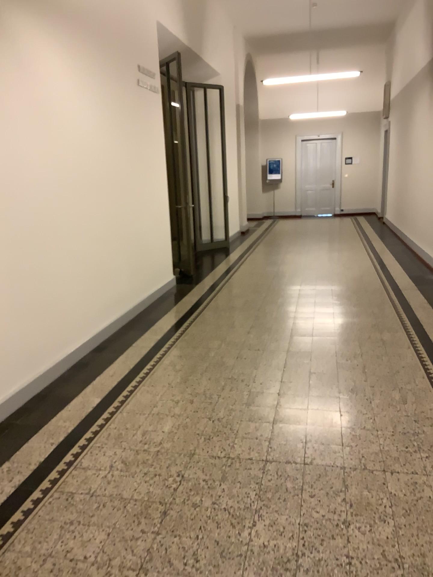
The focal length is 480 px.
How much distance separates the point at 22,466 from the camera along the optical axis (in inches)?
102

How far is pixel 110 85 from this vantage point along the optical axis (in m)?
4.75

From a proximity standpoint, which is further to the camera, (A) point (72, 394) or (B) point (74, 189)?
(B) point (74, 189)

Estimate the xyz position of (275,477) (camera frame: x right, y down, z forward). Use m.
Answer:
(0.30, 0.97, 2.41)

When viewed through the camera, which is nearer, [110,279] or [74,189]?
[74,189]

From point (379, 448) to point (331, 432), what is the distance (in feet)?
0.91

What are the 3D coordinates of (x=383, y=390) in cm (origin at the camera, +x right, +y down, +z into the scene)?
(114, 74, 331)

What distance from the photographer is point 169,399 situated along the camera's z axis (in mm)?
3322

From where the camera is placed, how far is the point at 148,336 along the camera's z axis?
4.57m

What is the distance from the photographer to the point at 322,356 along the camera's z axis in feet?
12.9

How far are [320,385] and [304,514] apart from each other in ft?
4.41

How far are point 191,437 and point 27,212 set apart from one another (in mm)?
1929

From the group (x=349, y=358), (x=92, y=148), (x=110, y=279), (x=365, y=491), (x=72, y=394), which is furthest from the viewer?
(x=110, y=279)

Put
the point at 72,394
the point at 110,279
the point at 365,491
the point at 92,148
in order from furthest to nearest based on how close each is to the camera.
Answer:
the point at 110,279
the point at 92,148
the point at 72,394
the point at 365,491

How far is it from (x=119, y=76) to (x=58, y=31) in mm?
1170

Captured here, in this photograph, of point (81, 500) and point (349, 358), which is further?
point (349, 358)

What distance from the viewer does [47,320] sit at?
367 centimetres

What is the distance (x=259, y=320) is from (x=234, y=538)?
2.99 metres

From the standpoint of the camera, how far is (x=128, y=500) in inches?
90.7

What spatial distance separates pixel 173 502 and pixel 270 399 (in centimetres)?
116

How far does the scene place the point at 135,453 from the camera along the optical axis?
2.69 m

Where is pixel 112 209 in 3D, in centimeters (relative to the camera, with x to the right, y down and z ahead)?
(-102, -72, 482)

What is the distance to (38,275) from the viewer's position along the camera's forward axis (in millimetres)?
3549
